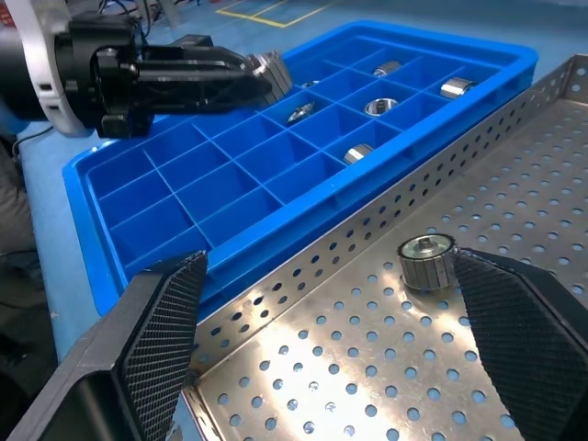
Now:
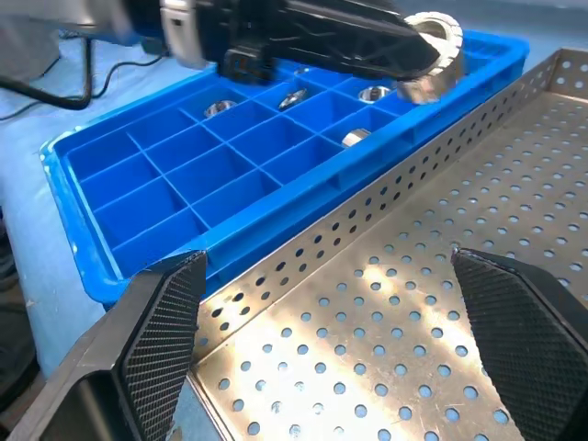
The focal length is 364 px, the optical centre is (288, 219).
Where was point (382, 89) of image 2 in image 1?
[389, 101]
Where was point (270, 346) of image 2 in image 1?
[268, 363]
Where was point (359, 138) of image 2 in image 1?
[361, 155]
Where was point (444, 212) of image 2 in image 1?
[446, 230]
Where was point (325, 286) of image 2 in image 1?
[323, 304]
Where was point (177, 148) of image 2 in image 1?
[188, 166]
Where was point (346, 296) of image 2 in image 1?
[343, 314]
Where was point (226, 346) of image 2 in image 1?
[226, 362]
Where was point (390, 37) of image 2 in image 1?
moved
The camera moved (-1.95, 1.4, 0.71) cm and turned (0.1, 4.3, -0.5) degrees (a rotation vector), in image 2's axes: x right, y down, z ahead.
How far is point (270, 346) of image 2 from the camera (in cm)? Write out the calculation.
In image 1: (268, 363)
Lens distortion: small
Corrected for the turn = (268, 363) rotated by (-0.1, -4.3, 0.5) degrees = (239, 364)
Shift in x = 239 - 270 = -31 px
Pixels from centre = 239 - 288 = -49 px
Depth = (focal length * move right - pixels from centre * move ahead) / shift = (364 * (-1.95) - (-49) * 0.71) / (-31) = (-709.8 - (-34.79)) / (-31) = -675.01 / (-31) = 21.8 cm
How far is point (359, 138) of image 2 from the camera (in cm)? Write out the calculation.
In image 1: (361, 155)
Lens distortion: small
Corrected for the turn = (361, 155) rotated by (-0.1, -4.3, 0.5) degrees = (333, 157)
Shift in x = 333 - 359 = -26 px
Pixels from centre = 333 - 288 = 45 px
Depth = (focal length * move right - pixels from centre * move ahead) / shift = (364 * (-1.95) - 45 * 0.71) / (-26) = (-709.8 - 31.95) / (-26) = -741.75 / (-26) = 28.5 cm
